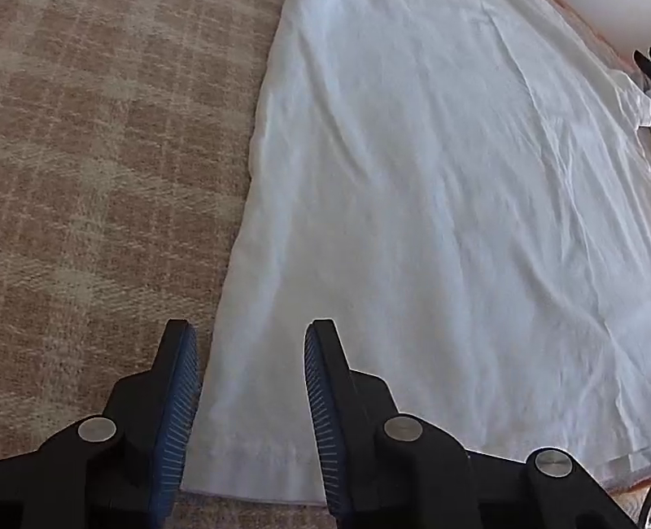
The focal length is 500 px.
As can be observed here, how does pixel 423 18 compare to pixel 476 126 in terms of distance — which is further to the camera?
pixel 423 18

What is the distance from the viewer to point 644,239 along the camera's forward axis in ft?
1.113

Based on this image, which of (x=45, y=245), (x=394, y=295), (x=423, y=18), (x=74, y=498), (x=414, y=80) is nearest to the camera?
(x=74, y=498)

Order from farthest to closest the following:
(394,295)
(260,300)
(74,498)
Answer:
(394,295)
(260,300)
(74,498)

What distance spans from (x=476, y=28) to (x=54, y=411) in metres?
0.370

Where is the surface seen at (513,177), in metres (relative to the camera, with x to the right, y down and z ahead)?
(0.107, -0.046, 0.265)

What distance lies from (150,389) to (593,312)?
0.245m

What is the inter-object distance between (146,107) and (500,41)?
1.002 ft

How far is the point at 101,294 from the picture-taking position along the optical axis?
0.135 m

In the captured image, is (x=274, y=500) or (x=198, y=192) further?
(x=198, y=192)

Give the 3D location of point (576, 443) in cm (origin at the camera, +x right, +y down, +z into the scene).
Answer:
(11.8, 8.5, 20.1)

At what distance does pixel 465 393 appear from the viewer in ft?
0.599

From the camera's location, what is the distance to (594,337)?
23.9 centimetres

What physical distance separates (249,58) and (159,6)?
0.161 feet

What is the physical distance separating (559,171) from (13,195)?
303mm

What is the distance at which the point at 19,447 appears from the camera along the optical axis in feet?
0.349

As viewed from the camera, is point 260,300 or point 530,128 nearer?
point 260,300

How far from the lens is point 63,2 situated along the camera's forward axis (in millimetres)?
171

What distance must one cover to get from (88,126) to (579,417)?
9.60 inches

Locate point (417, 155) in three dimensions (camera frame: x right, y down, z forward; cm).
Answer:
(4.3, -4.9, 22.6)

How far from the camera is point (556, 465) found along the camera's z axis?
0.242ft

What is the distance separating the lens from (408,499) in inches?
2.76

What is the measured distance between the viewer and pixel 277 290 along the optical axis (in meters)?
0.159
